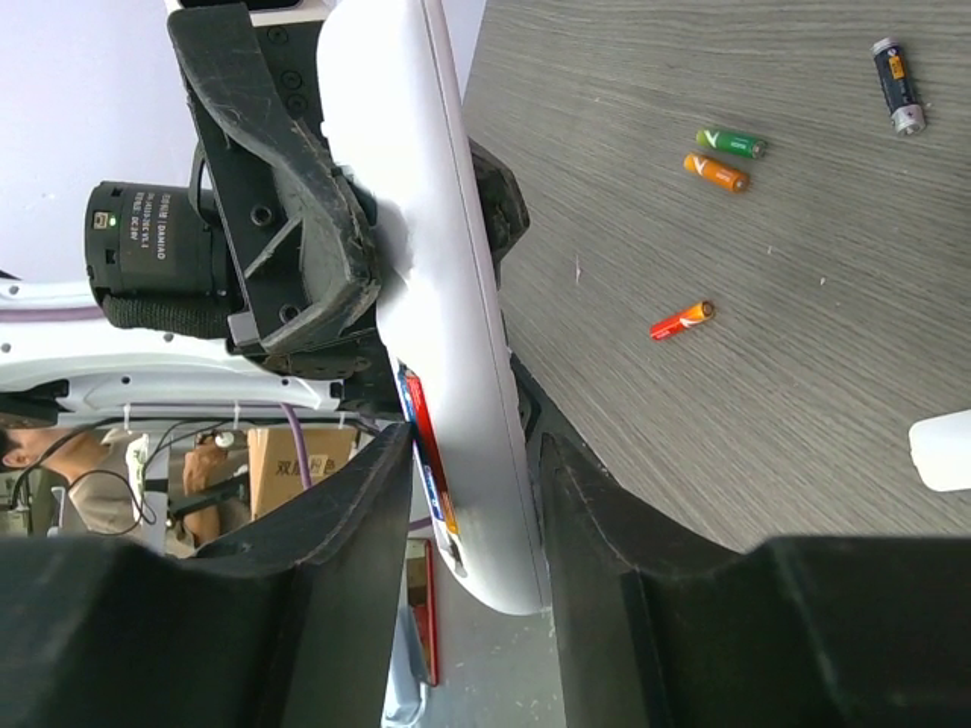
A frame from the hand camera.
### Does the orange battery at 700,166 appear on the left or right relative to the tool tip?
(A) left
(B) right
(B) right

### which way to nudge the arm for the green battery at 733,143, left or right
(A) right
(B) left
(A) right

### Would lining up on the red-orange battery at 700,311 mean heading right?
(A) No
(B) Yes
(B) Yes

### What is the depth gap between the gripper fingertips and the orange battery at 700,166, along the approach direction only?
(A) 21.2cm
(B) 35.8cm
(A) 21.2cm

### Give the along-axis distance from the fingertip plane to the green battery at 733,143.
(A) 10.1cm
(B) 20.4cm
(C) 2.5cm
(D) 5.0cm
(B) 20.4cm

